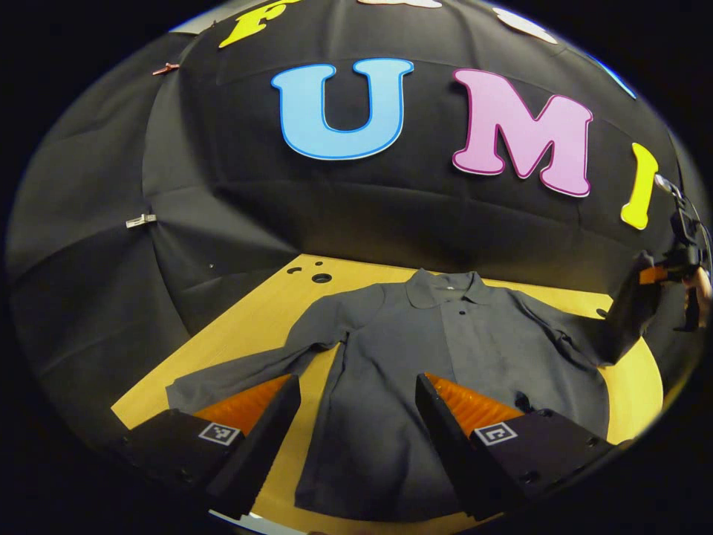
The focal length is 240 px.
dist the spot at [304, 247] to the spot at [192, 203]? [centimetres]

40 centimetres

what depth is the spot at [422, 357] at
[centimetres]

35 centimetres

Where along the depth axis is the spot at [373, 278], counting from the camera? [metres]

0.61 metres

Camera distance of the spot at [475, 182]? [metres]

0.44 metres

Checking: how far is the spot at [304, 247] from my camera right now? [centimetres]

71 centimetres

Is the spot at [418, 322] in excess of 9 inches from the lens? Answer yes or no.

yes

